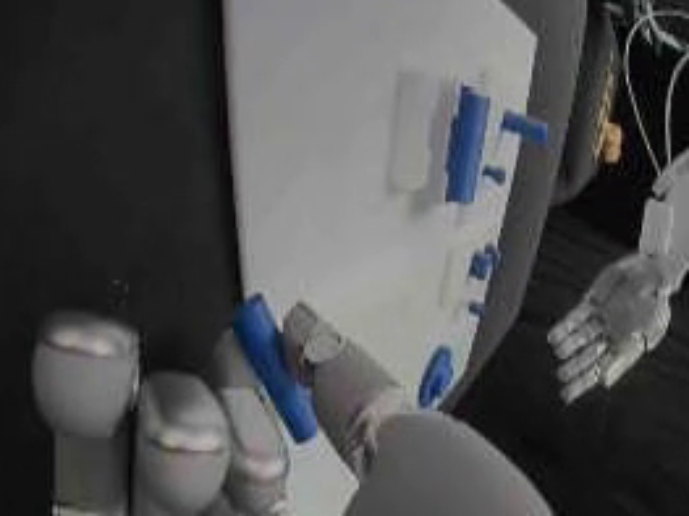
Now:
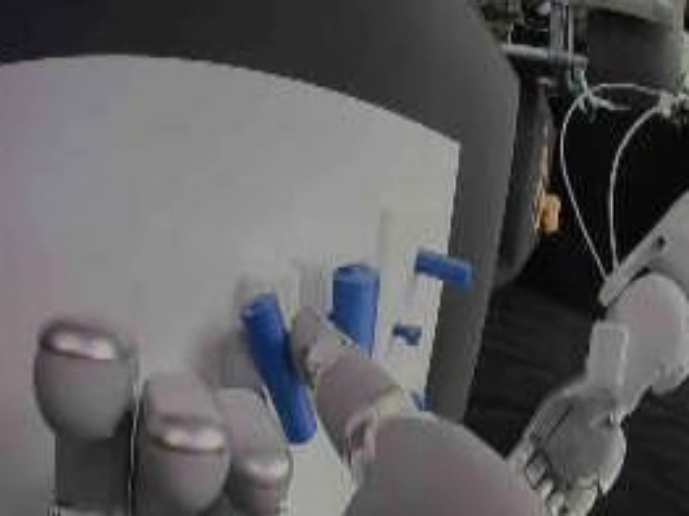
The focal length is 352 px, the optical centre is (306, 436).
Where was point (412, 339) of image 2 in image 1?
[498, 179]
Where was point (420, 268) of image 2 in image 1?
[505, 125]
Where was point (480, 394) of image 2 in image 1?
[531, 308]
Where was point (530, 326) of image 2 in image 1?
[583, 255]
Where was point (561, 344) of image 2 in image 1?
hidden
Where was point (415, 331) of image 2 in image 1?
[501, 173]
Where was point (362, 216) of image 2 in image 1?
[471, 62]
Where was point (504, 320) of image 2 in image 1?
[557, 245]
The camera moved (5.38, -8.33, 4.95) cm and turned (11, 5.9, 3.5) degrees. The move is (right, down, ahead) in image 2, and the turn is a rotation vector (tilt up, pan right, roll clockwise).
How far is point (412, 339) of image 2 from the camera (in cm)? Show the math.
In image 1: (498, 179)
Lens distortion: too large to triangulate
Depth ≈ 23.6 cm
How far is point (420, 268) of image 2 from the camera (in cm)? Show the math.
In image 1: (505, 125)
Lens distortion: too large to triangulate
Depth ≈ 25.0 cm
